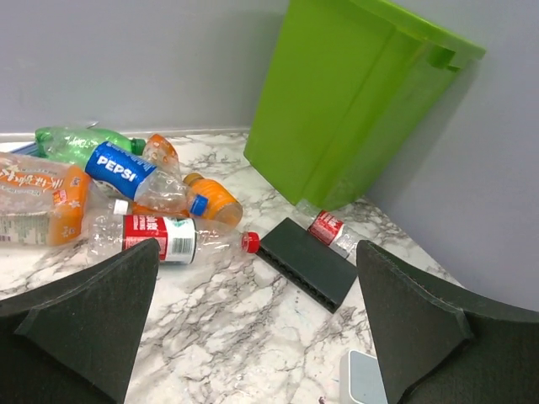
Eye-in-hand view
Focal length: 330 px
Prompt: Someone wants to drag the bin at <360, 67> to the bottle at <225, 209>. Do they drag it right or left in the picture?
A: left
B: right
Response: A

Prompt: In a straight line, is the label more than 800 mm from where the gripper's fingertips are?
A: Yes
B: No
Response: B

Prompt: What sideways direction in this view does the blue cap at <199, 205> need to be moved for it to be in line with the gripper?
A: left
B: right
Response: B

